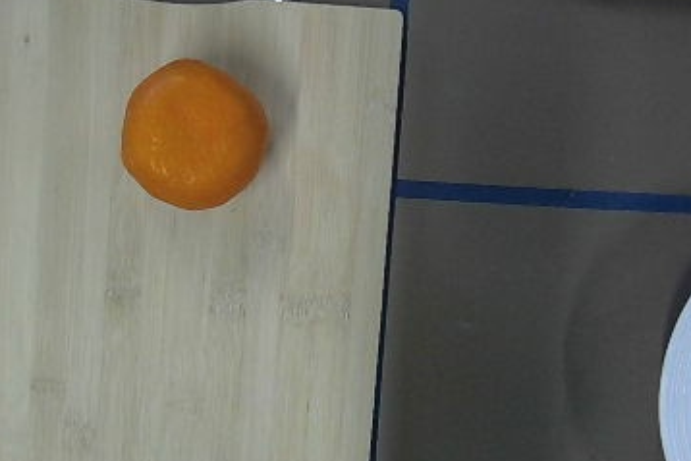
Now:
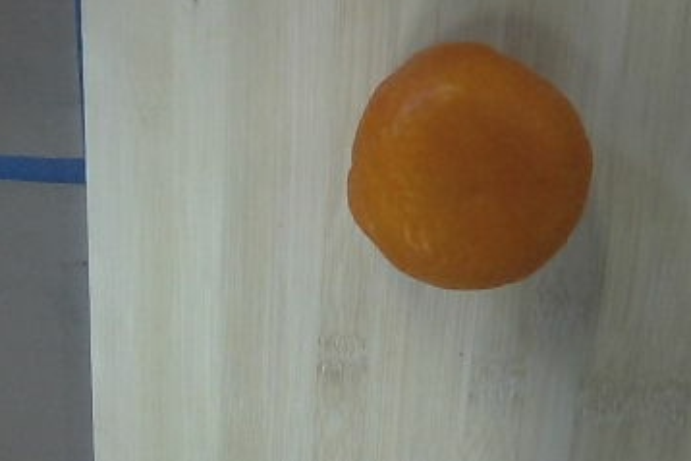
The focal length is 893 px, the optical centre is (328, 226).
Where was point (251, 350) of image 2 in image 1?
[58, 283]
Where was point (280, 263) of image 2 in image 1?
[80, 219]
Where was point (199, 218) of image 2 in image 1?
[24, 188]
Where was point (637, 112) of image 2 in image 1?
[307, 115]
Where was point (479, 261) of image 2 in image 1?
[197, 180]
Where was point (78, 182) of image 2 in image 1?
out of view
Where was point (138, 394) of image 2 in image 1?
out of view
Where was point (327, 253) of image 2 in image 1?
[113, 211]
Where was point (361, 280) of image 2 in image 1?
[136, 229]
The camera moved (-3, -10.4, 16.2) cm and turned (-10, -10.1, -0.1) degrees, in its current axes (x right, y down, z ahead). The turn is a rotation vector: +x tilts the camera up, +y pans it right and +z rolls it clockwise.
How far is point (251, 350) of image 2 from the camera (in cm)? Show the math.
Same point in image 1: (58, 283)
Lens distortion: small
With the camera's turn undone = (58, 283) rotated by (10, 10.1, 0.1) degrees = (222, 127)
Parallax in y = 127 - 350 = -223 px
Pixels from centre = 127 - 226 = -99 px
Depth = (focal length · move down - pixels from centre · move ahead) / parallax = (893 · (-10.4) - (-99) · 16.2) / (-223) = (-9287.2 - (-1603.8)) / (-223) = -7683.4 / (-223) = 34.5 cm
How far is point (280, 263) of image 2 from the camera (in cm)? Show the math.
Same point in image 1: (80, 219)
Lens distortion: small
With the camera's turn undone = (80, 219) rotated by (10, 10.1, 0.1) degrees = (241, 63)
Parallax in y = 63 - 263 = -200 px
Pixels from centre = 63 - 226 = -163 px
Depth = (focal length · move down - pixels from centre · move ahead) / parallax = (893 · (-10.4) - (-163) · 16.2) / (-200) = (-9287.2 - (-2640.6)) / (-200) = -6646.6 / (-200) = 33.2 cm
